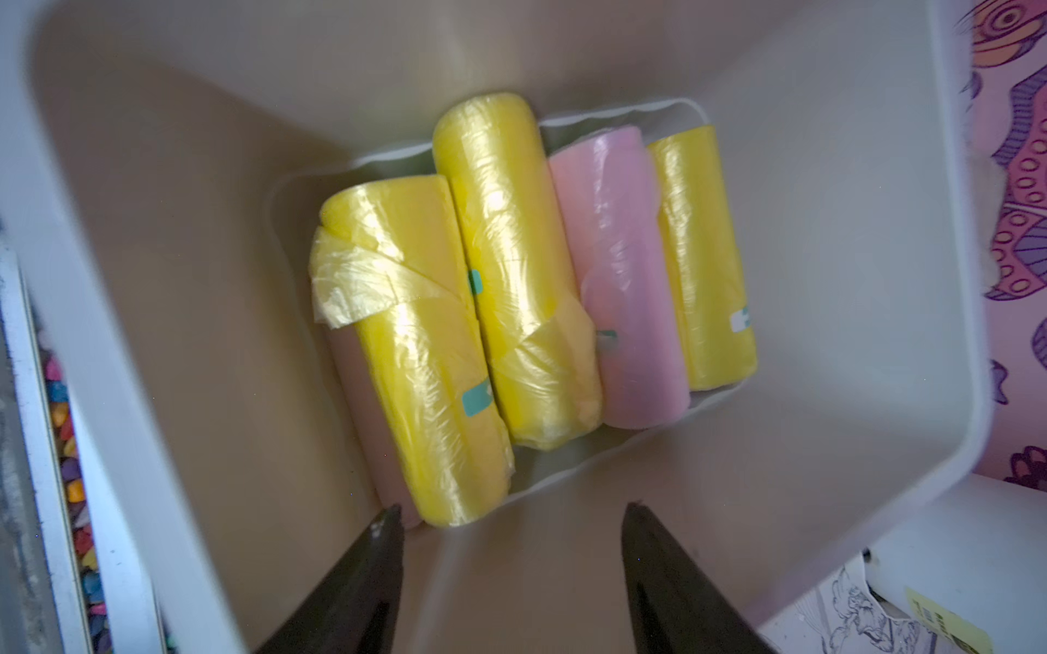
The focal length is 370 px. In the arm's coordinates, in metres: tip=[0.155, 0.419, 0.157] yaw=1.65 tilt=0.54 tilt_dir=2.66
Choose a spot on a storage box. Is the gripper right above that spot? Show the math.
Storage box: at (783, 475)
Where the gripper would land: (474, 454)
Error right in the image ≈ 0.148 m
Error up in the image ≈ -0.019 m
Image right, in the arm's axes = (cos(yaw), sin(yaw)) = (cos(1.65), sin(1.65)) = (-0.079, 0.997)
Image up, in the arm's axes = (-sin(yaw), cos(yaw)) = (-0.997, -0.079)
Move = error right × image right + error up × image up = 0.148 × (-0.079, 0.997) + (-0.019) × (-0.997, -0.079) = (0.007, 0.149) m
Target = tip + move = (0.155, 0.419) + (0.007, 0.149) = (0.162, 0.568) m
Distance to move = √(0.007² + 0.149²) = 0.149 m
Lined up (within 0.02 m)? 0.149 ≥ 0.02, so no
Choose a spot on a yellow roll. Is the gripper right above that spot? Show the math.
Yellow roll: at (540, 337)
Where the gripper would land: (474, 454)
Error right in the image ≈ 0.029 m
Error up in the image ≈ 0.044 m
Image right, in the arm's axes = (cos(yaw), sin(yaw)) = (cos(1.65), sin(1.65)) = (-0.079, 0.997)
Image up, in the arm's axes = (-sin(yaw), cos(yaw)) = (-0.997, -0.079)
Move = error right × image right + error up × image up = 0.029 × (-0.079, 0.997) + 0.044 × (-0.997, -0.079) = (-0.046, 0.025) m
Target = tip + move = (0.155, 0.419) + (-0.046, 0.025) = (0.109, 0.444) m
Distance to move = √((-0.046)² + 0.025²) = 0.052 m
Lined up (within 0.02 m)? 0.052 ≥ 0.02, so no
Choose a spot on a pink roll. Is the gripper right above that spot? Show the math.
Pink roll: at (605, 178)
Where the gripper would land: (474, 454)
Error right in the image ≈ 0.059 m
Error up in the image ≈ 0.110 m
Image right, in the arm's axes = (cos(yaw), sin(yaw)) = (cos(1.65), sin(1.65)) = (-0.079, 0.997)
Image up, in the arm's axes = (-sin(yaw), cos(yaw)) = (-0.997, -0.079)
Move = error right × image right + error up × image up = 0.059 × (-0.079, 0.997) + 0.110 × (-0.997, -0.079) = (-0.114, 0.050) m
Target = tip + move = (0.155, 0.419) + (-0.114, 0.050) = (0.041, 0.469) m
Distance to move = √((-0.114)² + 0.050²) = 0.124 m
Lined up (within 0.02 m)? 0.124 ≥ 0.02, so no
